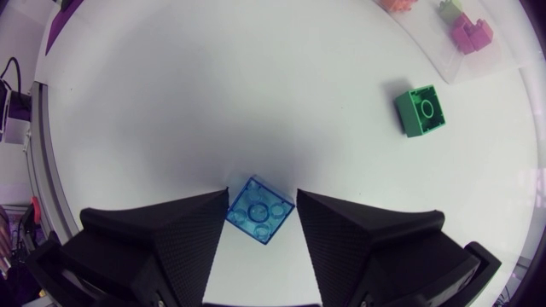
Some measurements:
> Reading this image like a line of English text, which would you reach first, the green brick at (421, 111) or the blue brick at (259, 210)?
Options: the green brick | the blue brick
the blue brick
> If a vertical line swept across the image from right to left, which would it hit last: the green brick at (421, 111) or the blue brick at (259, 210)?
Options: the blue brick | the green brick
the blue brick
